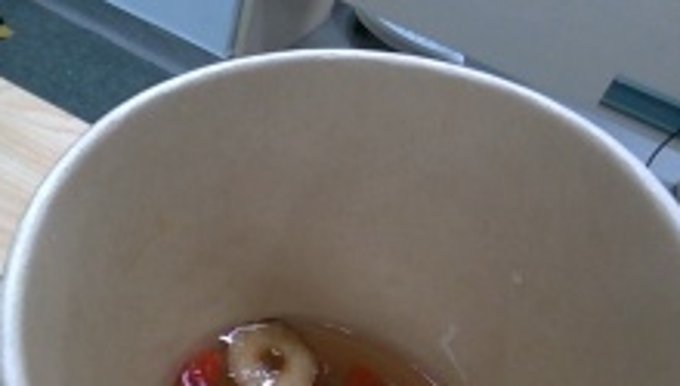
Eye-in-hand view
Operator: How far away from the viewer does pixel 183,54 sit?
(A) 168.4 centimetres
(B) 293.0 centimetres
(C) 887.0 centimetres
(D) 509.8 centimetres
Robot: A
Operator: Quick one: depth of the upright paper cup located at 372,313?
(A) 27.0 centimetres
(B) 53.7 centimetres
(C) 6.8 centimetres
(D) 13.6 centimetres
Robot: D
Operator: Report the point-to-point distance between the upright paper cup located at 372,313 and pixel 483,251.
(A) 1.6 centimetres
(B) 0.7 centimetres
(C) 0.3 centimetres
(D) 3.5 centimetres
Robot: D
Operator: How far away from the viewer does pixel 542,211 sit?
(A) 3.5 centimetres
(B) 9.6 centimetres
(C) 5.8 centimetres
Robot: B
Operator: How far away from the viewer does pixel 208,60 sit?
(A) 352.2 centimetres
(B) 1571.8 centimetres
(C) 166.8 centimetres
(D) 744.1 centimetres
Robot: C
